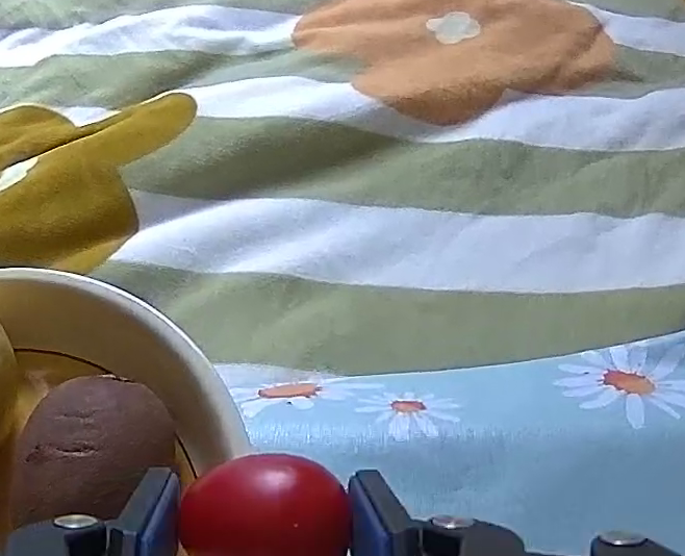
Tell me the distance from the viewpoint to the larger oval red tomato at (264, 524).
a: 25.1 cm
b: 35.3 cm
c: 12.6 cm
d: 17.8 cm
c
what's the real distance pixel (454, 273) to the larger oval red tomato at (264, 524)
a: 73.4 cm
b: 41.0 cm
b
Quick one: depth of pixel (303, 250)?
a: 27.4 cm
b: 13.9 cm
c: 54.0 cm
c
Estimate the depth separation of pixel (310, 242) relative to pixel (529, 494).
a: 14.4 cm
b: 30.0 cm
b
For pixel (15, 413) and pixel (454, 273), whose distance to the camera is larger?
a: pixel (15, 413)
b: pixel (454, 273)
b
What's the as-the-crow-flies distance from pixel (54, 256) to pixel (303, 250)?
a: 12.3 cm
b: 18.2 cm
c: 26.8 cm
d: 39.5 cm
b
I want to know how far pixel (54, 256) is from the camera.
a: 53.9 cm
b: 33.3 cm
a
